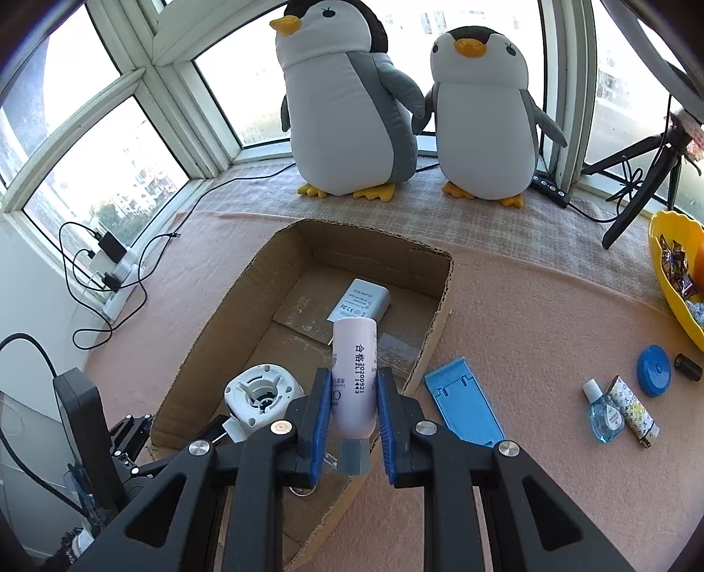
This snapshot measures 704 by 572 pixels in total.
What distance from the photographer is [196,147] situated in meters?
0.484

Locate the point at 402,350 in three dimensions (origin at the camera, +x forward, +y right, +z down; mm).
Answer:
(216, 40, 36)

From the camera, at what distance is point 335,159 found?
12.00 inches

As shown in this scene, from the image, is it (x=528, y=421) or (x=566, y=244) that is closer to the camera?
(x=528, y=421)

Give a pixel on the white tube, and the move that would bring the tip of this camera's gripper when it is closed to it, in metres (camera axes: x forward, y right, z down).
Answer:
(354,374), offset (-0.020, 0.000, -0.008)

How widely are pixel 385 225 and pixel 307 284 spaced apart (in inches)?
4.54

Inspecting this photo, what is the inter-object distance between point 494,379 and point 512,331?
0.147 ft

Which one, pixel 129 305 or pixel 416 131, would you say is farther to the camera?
pixel 129 305

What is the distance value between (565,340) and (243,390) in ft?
0.879

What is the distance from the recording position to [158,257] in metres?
0.441

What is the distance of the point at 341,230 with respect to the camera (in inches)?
9.17

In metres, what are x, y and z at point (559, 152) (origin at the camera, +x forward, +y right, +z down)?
(0.232, 0.267, -0.199)

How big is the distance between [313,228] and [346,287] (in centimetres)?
6.5

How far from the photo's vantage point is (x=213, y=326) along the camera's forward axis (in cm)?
21.7

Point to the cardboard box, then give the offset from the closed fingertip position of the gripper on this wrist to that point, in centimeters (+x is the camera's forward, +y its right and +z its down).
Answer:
[440, 304], offset (3.3, 5.3, -3.8)

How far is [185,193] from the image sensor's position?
1.762 feet

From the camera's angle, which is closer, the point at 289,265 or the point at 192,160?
the point at 289,265

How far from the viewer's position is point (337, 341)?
116 mm

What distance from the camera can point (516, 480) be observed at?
0.163 ft

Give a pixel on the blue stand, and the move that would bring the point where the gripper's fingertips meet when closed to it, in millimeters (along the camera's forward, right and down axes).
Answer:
[464, 407], offset (52, 82, 39)
